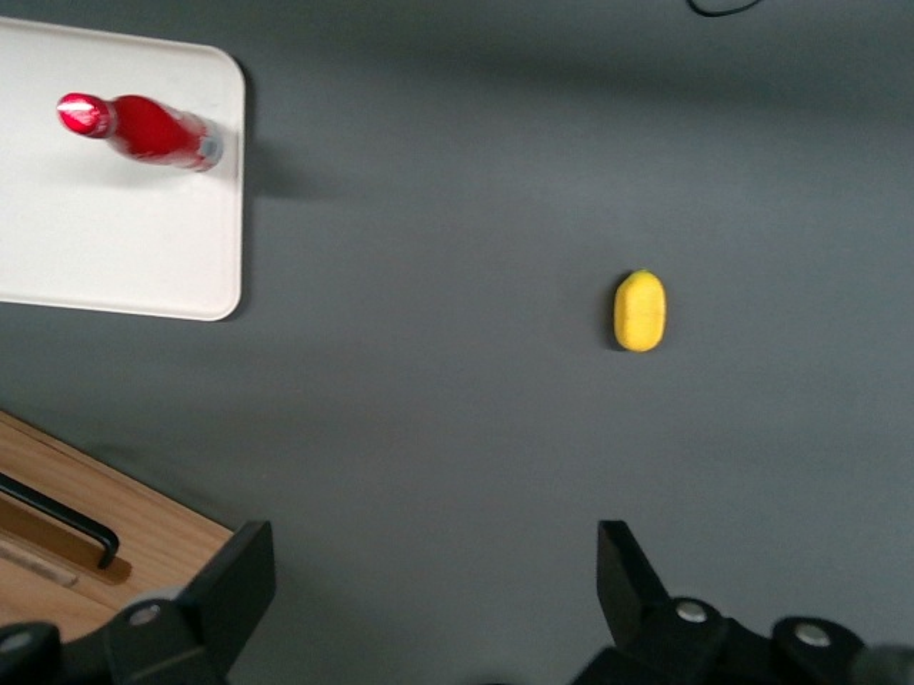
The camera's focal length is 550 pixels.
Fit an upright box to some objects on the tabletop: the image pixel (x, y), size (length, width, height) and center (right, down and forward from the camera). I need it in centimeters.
1. yellow mango: [640, 303]; [8.2, 4.7, 4.9]; [19.1, -3.5, 58.5] cm

